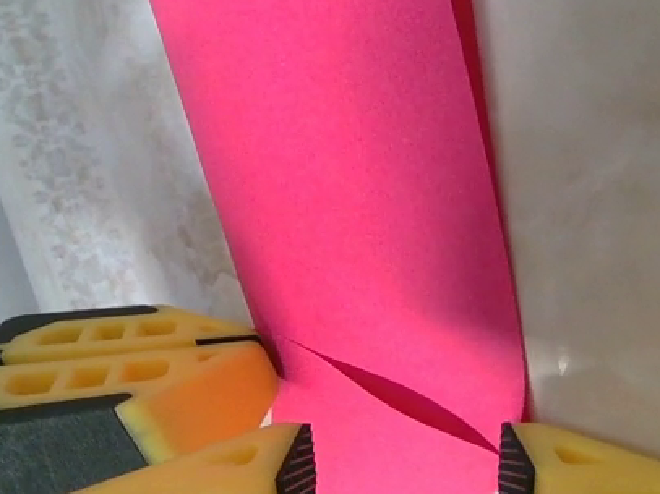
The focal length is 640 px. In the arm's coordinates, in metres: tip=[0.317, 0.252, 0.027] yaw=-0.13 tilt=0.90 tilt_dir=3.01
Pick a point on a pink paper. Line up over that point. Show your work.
Pink paper: pixel (308, 15)
Where the gripper would land: (483, 406)
Gap right in the picture ≈ -0.043 m
Gap up in the picture ≈ 0.056 m
Picture right, in the arm's axes = (cos(yaw), sin(yaw)) = (cos(-0.13), sin(-0.13)) = (0.992, -0.130)
Picture up, in the arm's axes = (-sin(yaw), cos(yaw)) = (0.130, 0.992)
Move = gap right × picture right + gap up × picture up = -0.043 × (0.992, -0.130) + 0.056 × (0.130, 0.992) = (-0.035, 0.061) m
Goal = tip + move = (0.317, 0.252) + (-0.035, 0.061) = (0.282, 0.313) m
Distance to move = √((-0.035)² + 0.061²) = 0.070 m
Lined up before the move (within 0.02 m)? 0.070 ≥ 0.02, so no
